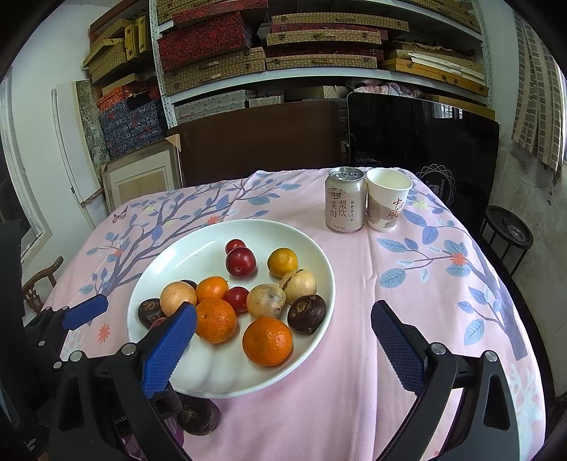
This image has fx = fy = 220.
What depth would a depth sensor at the camera report for the white plate @ <198, 255>?
(a) 31.8 centimeters
(b) 15.8 centimeters

(a)

What depth would a depth sensor at the camera report for the black screen @ <425, 141>?
(a) 55.4 centimeters
(b) 83.1 centimeters

(b)

What depth would a depth sensor at the camera report for the drink can @ <344, 199>?
(a) 30.2 centimeters
(b) 16.5 centimeters

(a)

What depth would a depth sensor at the camera report for point <242, 266>?
(a) 26.3 centimeters
(b) 18.6 centimeters
(c) 13.2 centimeters
(d) 9.3 centimeters

(a)

